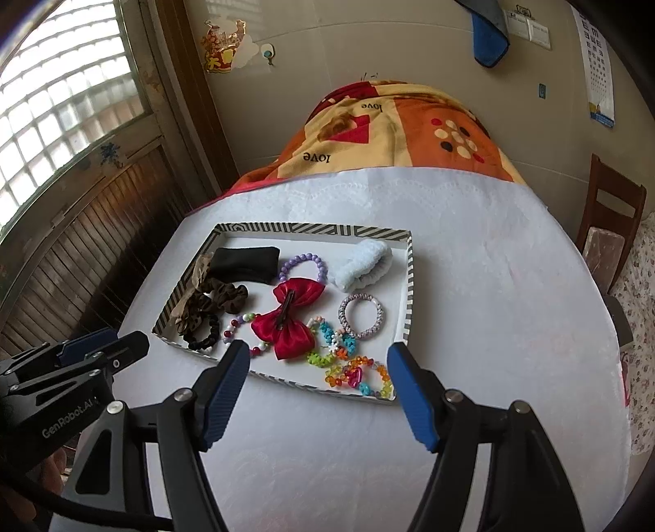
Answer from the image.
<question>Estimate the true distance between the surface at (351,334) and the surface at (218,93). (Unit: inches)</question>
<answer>31.8 inches.</answer>
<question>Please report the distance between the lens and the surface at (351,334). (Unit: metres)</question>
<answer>0.281 metres.</answer>
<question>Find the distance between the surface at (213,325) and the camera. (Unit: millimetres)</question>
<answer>324 millimetres.</answer>
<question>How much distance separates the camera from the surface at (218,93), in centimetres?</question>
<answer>59.1 centimetres.</answer>
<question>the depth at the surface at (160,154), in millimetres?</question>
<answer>527 millimetres.</answer>
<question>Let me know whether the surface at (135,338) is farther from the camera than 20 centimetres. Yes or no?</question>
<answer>No.</answer>
